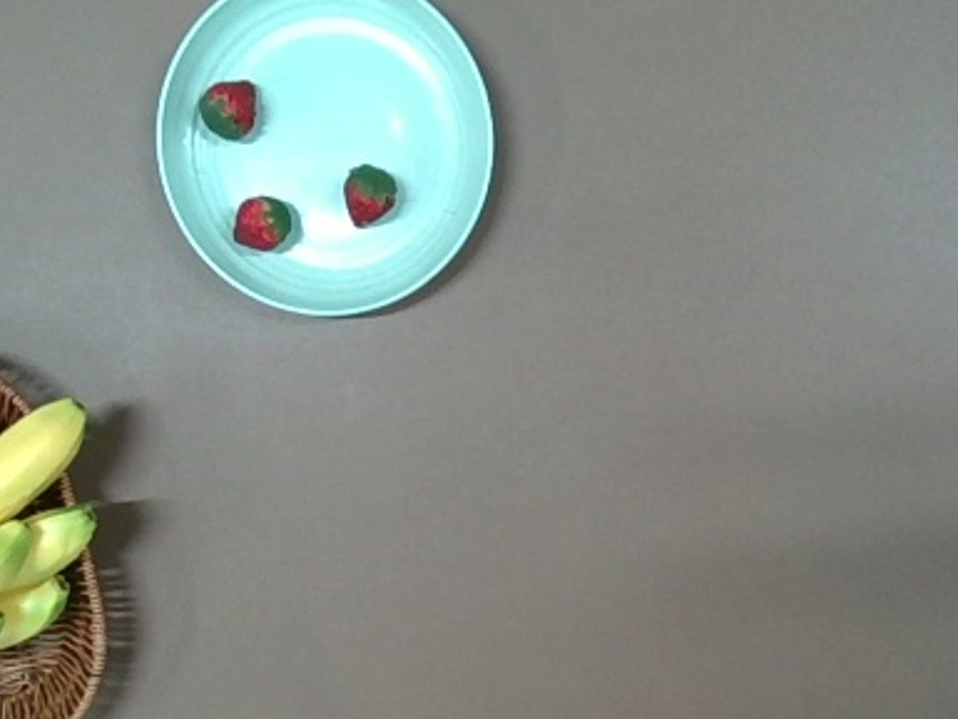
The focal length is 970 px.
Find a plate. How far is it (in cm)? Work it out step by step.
Pixel: (364, 75)
Edges: (158, 139), (491, 139)
Span in the image = 491 − 158 = 333 px
Real span ≈ 19.6 cm
Distance = focal length × real span ÷ span in the image = 970 × 19.6 ÷ 333 = 57.1 cm
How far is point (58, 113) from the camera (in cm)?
58.3
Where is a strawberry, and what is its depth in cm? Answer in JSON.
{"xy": [372, 187], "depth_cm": 55.9}
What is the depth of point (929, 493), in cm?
61.2
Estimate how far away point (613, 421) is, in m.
0.608
